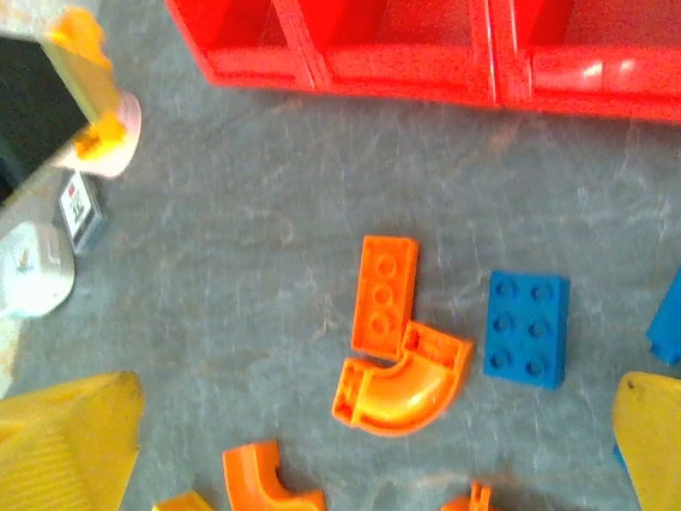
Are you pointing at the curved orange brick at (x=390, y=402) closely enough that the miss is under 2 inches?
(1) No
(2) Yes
(1) No
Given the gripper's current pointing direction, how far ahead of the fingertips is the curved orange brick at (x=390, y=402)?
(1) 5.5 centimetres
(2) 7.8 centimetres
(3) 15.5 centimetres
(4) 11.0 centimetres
(4) 11.0 centimetres
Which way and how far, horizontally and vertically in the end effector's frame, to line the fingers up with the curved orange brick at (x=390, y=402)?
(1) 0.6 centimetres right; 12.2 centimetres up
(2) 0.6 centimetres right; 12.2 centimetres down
(2) 0.6 centimetres right; 12.2 centimetres down
